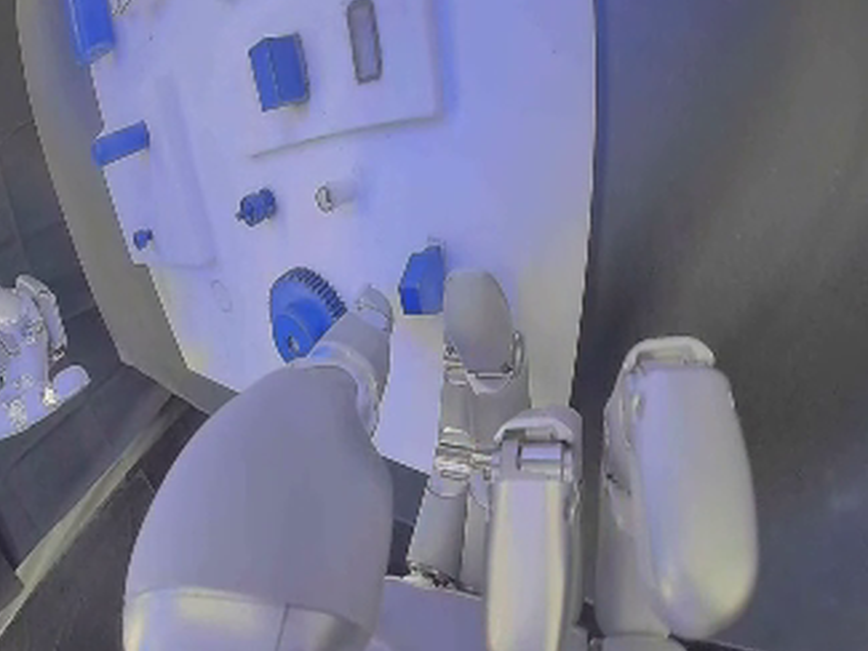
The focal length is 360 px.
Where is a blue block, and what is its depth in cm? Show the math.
Location: (276, 60)
Opposite edges: (272, 39), (287, 104)
Span in the image = sqrt((287 - 272)^2 + (104 - 39)^2) = 67 px
Physical span ≈ 2.3 cm
Distance = focal length * physical span / span in the image = 360 * 2.3 / 67 = 12.4 cm
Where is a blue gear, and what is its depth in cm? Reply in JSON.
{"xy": [303, 305], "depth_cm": 19.1}
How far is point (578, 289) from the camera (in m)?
0.119
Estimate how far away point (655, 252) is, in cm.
10.2
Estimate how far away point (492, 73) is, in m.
0.100
